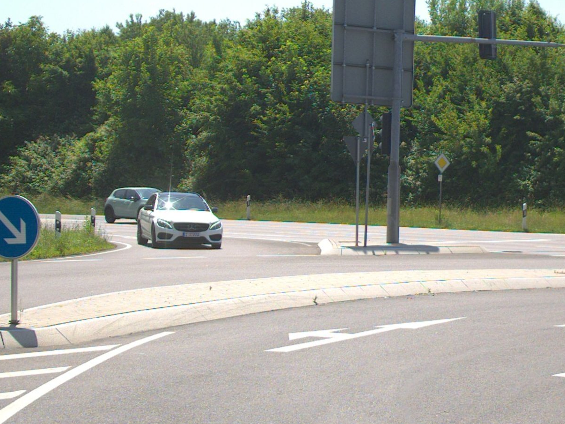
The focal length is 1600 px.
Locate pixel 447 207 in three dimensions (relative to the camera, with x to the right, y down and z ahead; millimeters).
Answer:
(6485, -180, 62768)

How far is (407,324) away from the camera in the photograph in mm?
17503

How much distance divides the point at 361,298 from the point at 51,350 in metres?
7.60

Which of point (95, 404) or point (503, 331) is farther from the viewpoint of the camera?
point (503, 331)

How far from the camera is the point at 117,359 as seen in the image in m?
13.6

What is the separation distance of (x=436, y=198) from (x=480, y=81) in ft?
21.1

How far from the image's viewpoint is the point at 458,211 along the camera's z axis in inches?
2474

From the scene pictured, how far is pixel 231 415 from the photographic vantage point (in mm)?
10248

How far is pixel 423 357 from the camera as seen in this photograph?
45.6 feet

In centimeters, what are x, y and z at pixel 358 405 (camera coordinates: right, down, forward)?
(51, 130, 1085)

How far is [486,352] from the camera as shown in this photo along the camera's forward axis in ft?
47.1

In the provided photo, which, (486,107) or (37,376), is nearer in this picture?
(37,376)

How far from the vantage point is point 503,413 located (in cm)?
1046

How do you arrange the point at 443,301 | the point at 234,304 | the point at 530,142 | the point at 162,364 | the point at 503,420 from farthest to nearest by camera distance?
the point at 530,142 > the point at 443,301 > the point at 234,304 > the point at 162,364 > the point at 503,420

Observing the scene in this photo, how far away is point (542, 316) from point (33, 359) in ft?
24.2

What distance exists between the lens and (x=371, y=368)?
13.0 meters

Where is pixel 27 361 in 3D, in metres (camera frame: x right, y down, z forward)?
(-2.12, 1.23, 13.42)

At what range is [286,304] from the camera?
19528 mm

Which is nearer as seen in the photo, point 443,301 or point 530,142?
point 443,301

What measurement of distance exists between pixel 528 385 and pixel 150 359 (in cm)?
344

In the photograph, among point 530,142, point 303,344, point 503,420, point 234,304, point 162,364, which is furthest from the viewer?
point 530,142

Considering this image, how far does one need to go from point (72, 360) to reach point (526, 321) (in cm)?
658

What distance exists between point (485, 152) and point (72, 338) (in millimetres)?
60883
